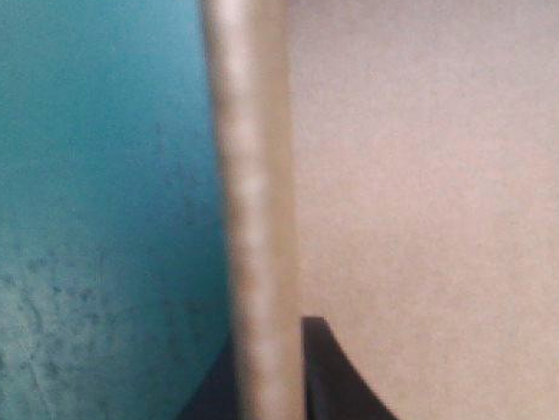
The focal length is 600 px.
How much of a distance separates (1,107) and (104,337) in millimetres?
81

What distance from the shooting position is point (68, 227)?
19.5 centimetres

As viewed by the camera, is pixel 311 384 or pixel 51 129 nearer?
pixel 311 384

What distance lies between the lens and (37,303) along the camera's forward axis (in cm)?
19.7

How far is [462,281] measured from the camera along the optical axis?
0.199 m

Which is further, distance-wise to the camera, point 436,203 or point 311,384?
point 436,203

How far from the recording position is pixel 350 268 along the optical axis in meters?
0.197

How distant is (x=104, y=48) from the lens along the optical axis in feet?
0.621

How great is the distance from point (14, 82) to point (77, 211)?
0.148 ft

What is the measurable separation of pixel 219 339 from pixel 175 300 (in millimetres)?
19

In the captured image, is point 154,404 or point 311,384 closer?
point 311,384

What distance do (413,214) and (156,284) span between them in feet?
0.284

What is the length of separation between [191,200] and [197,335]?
0.044 meters

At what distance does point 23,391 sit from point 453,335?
0.468ft

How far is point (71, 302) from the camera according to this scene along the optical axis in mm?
197

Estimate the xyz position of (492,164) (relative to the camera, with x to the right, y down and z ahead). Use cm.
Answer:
(6.9, -1.5, 19.5)

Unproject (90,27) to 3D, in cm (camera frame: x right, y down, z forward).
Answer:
(-5.9, -5.7, 18.9)

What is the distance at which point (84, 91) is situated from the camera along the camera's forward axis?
191 millimetres

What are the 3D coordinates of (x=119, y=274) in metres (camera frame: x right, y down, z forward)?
(-0.052, 0.021, 0.195)

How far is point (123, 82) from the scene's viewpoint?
0.190m

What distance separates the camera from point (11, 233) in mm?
195
